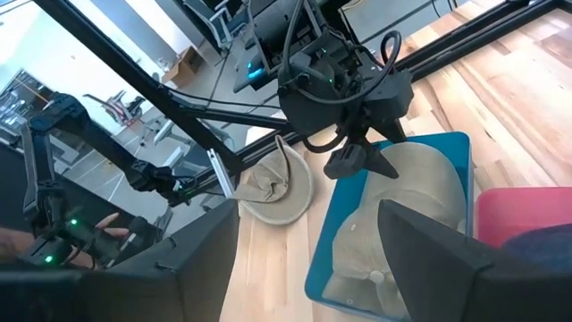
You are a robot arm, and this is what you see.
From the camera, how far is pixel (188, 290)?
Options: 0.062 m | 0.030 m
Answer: 0.062 m
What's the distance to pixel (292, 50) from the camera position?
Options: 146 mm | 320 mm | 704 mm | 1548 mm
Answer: 320 mm
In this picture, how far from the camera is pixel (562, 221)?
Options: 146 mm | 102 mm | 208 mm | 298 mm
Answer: 298 mm
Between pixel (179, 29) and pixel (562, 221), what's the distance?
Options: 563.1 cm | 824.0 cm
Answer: 563.1 cm
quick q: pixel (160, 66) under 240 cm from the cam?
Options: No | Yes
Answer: No
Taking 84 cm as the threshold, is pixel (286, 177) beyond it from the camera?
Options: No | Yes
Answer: No
